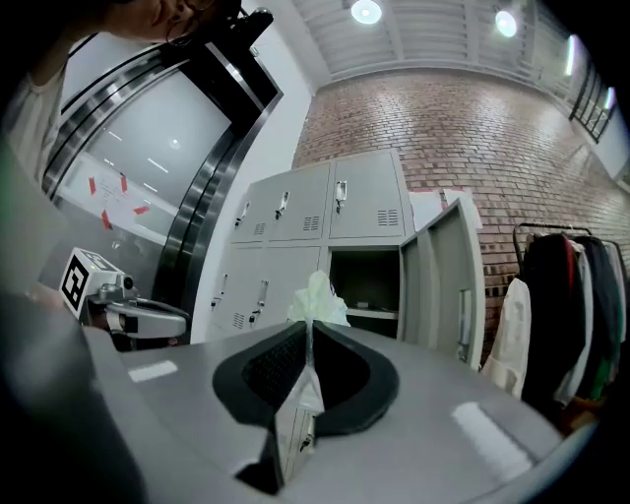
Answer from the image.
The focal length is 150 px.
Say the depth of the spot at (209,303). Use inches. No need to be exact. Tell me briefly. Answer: Estimated at 27 inches.
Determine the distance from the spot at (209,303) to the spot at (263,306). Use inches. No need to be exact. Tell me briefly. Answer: Looks like 15 inches.
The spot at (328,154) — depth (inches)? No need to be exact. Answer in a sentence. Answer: The depth is 52 inches.
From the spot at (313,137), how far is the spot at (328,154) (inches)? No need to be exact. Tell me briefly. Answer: Looks like 18 inches.
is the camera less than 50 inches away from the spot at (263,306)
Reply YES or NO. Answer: YES
